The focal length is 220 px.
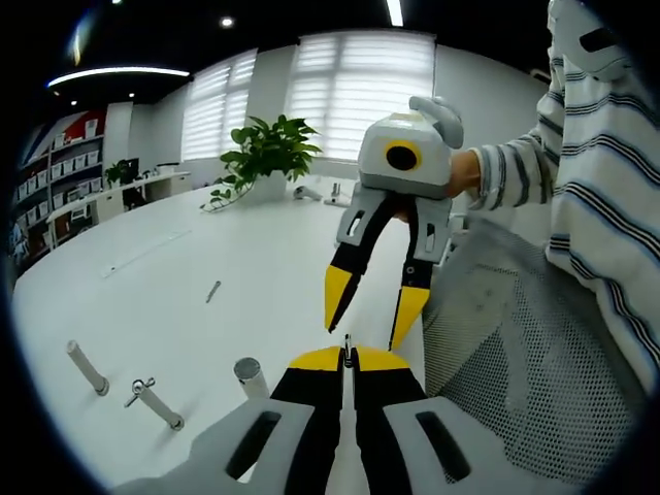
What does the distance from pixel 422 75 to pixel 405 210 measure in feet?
8.629

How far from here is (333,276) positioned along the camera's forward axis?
0.614 feet

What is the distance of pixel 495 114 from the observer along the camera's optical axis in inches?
61.81

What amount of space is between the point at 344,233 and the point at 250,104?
3.232 m

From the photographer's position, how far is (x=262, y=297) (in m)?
0.294

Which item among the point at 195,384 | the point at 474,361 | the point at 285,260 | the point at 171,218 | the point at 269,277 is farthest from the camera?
the point at 171,218

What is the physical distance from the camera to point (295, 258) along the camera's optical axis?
0.418m

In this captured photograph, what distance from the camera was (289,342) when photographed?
0.227 metres

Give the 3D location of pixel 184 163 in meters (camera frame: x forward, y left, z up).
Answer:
(2.922, 2.921, 1.607)

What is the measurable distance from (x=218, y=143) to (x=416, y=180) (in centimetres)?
362.6

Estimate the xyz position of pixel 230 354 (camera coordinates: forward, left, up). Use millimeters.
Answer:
(194, 124, -111)

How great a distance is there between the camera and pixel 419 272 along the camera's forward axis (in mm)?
170

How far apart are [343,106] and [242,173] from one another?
1.993m

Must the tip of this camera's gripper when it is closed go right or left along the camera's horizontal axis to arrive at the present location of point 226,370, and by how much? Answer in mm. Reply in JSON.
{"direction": "left", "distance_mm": 124}

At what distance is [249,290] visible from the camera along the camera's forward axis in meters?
0.304

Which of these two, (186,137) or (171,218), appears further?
(186,137)

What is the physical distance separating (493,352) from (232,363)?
27.6cm

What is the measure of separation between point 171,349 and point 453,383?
0.322m

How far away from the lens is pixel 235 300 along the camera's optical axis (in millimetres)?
277

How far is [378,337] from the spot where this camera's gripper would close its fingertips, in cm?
14.7

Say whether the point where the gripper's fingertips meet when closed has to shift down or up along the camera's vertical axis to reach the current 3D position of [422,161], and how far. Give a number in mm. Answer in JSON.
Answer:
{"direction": "up", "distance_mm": 120}

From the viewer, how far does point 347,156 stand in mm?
2315

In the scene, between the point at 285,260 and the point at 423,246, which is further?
the point at 285,260

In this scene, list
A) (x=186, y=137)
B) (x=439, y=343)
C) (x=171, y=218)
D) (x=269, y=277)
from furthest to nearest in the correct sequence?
(x=186, y=137) > (x=171, y=218) > (x=269, y=277) > (x=439, y=343)

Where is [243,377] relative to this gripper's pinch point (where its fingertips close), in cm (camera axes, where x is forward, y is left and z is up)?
(-0.1, 7.0, -2.4)

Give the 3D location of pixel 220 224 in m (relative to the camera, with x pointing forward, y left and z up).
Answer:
(0.545, 0.355, 0.079)

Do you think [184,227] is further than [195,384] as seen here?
Yes
